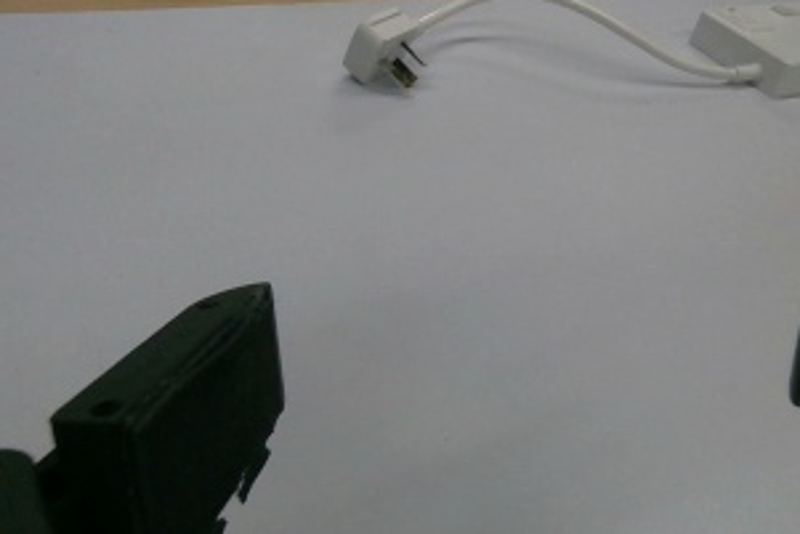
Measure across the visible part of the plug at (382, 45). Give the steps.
Actual span ≈ 3.5 cm
Endpoints: (380, 76), (385, 10)
Span in the image = √((385 - 380)² + (76 - 10)²) = 66 px
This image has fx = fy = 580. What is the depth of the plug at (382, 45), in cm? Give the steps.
Distance = focal length × actual span / span in the image = 580 × 3.5 / 66 = 30.8 cm
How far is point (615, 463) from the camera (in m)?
0.179
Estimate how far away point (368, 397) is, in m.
0.186
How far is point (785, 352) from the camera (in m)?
0.220
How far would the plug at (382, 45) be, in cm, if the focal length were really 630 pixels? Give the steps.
Distance = focal length × actual span / span in the image = 630 × 3.5 / 66 = 33.4 cm
